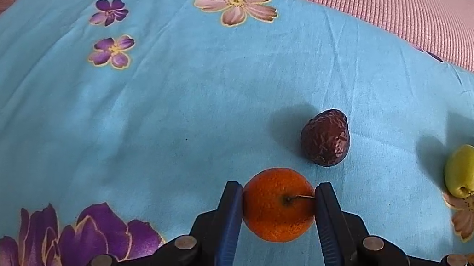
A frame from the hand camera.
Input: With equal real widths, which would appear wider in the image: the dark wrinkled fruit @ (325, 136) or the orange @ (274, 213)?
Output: the orange
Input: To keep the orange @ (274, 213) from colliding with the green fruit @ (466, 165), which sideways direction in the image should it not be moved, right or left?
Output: right
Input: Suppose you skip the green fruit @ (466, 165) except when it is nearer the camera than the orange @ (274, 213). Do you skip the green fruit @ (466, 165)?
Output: yes
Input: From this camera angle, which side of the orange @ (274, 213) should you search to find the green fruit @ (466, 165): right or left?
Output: right
